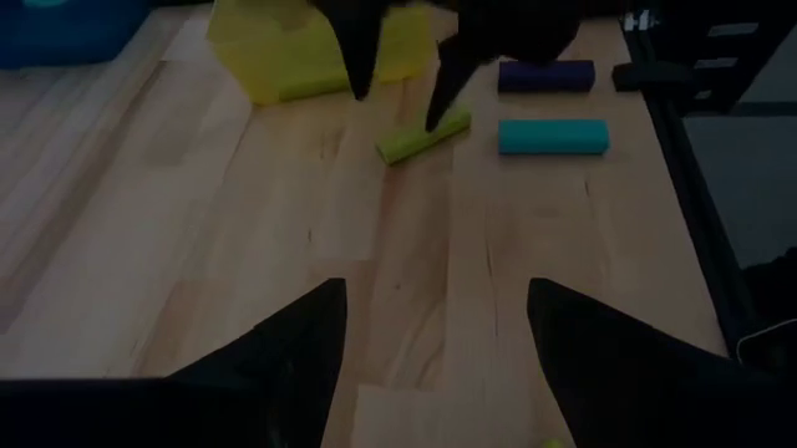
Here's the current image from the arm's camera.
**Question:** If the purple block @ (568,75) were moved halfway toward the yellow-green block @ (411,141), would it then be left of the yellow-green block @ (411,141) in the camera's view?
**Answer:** No.

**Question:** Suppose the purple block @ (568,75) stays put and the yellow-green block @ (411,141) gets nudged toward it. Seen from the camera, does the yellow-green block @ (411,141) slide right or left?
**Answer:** Right.

